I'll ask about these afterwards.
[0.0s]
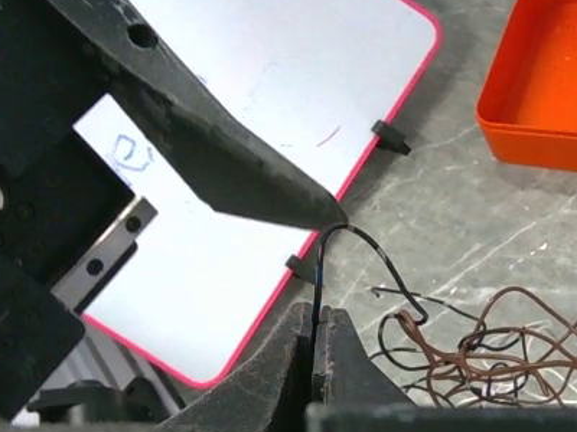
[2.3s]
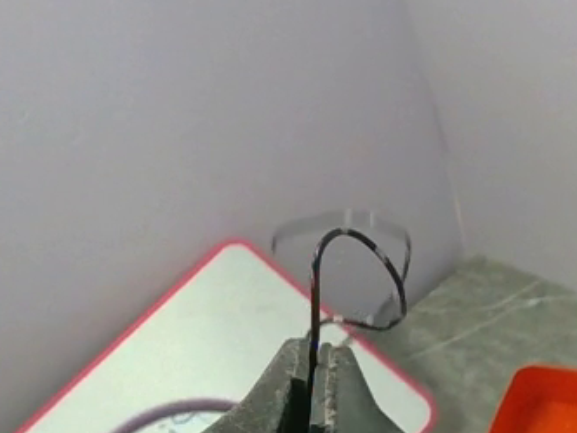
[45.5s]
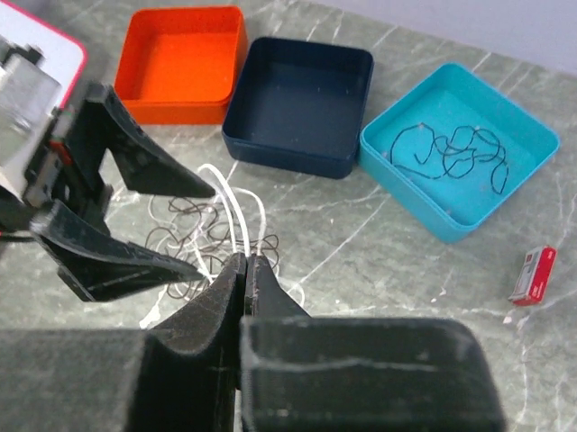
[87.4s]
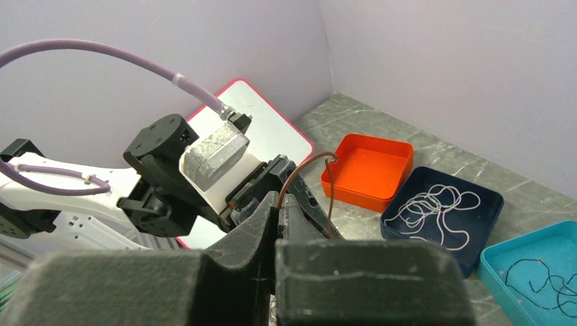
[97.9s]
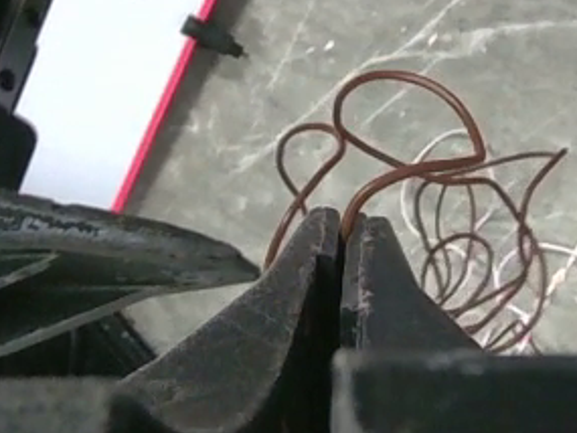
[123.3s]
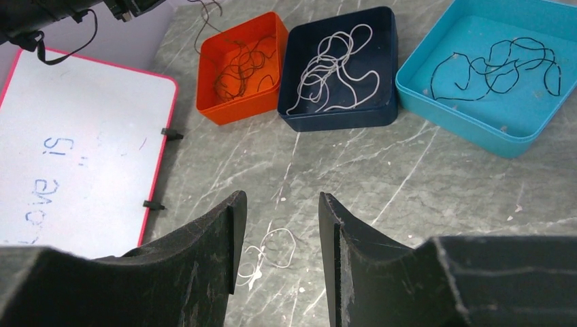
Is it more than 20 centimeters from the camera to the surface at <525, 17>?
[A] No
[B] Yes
[B] Yes
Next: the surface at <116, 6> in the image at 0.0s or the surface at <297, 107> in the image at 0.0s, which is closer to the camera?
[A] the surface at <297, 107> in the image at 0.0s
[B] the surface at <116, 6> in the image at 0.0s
[B] the surface at <116, 6> in the image at 0.0s
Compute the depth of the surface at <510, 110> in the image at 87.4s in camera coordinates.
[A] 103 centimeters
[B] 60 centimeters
[B] 60 centimeters
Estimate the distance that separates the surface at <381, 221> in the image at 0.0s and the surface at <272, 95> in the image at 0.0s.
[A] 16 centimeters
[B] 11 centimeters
[A] 16 centimeters
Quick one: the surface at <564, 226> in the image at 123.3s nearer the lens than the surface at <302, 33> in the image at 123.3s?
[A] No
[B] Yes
[B] Yes
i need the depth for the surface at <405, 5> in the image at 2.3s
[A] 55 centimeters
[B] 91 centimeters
[B] 91 centimeters
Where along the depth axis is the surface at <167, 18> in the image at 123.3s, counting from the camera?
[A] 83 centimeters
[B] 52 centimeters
[A] 83 centimeters
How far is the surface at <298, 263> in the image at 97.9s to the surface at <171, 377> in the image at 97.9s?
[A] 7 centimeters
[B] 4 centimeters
[B] 4 centimeters
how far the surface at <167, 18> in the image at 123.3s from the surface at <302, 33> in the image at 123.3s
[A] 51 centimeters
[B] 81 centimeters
[A] 51 centimeters
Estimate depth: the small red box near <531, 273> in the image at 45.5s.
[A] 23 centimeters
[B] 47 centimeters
[B] 47 centimeters
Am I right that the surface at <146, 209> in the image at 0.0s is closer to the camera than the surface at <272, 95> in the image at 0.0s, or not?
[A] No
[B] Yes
[B] Yes
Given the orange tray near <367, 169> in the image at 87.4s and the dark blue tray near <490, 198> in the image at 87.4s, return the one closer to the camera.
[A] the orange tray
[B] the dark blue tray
[B] the dark blue tray
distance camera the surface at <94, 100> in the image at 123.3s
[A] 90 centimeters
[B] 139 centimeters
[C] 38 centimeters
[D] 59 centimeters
[D] 59 centimeters
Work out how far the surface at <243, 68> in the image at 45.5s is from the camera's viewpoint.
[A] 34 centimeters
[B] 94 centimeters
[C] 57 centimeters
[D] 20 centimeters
[C] 57 centimeters
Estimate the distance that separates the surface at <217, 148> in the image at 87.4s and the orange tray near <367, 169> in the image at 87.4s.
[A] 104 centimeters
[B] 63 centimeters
[B] 63 centimeters
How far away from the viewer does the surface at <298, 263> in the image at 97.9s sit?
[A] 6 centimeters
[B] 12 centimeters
[B] 12 centimeters
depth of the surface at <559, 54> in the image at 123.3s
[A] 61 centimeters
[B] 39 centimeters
[B] 39 centimeters
